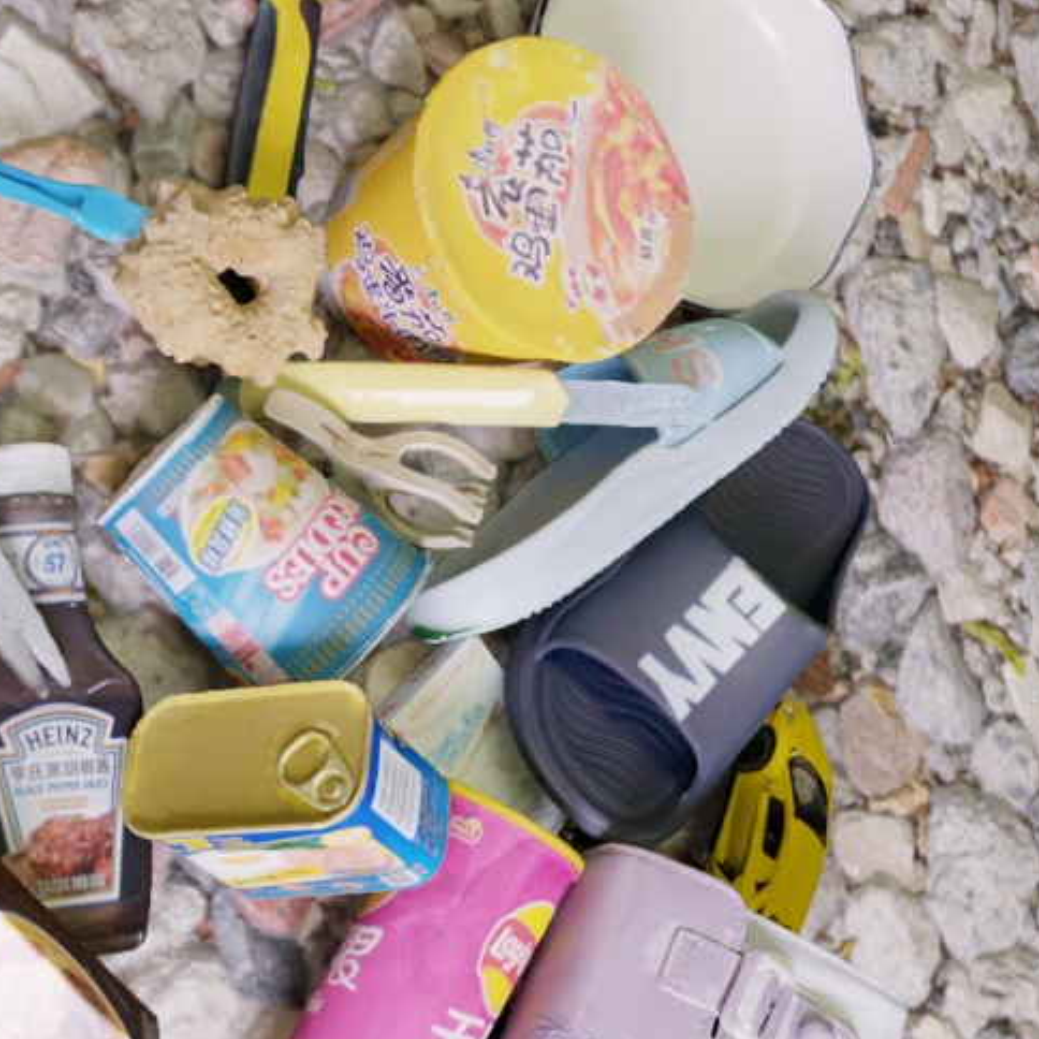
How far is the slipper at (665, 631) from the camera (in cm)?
87.5
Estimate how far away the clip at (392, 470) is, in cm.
81.6
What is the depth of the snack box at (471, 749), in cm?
85.4
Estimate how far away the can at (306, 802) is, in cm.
74.8
